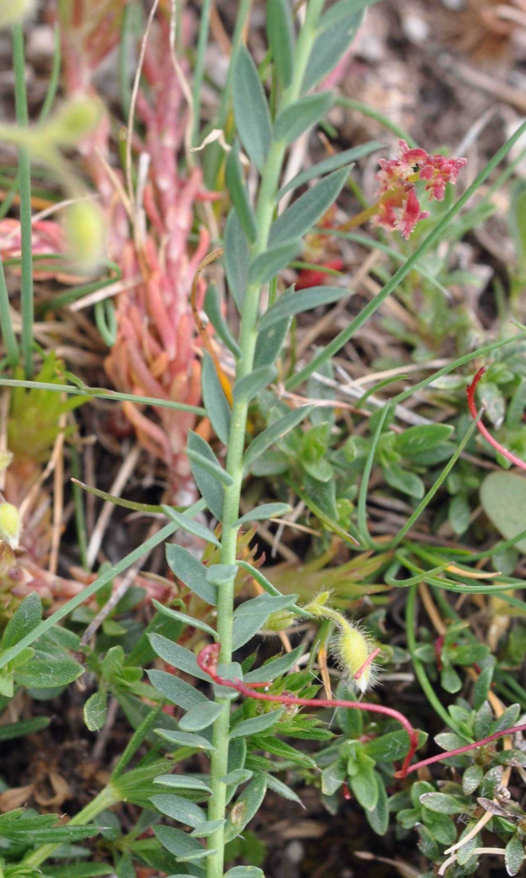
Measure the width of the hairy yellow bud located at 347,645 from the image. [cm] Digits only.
0.5
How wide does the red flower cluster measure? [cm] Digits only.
1.2
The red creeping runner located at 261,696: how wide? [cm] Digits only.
0.1
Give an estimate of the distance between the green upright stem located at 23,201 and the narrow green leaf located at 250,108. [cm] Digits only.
3.9
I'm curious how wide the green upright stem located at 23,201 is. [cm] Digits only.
0.1
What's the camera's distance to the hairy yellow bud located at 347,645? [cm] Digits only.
14.3
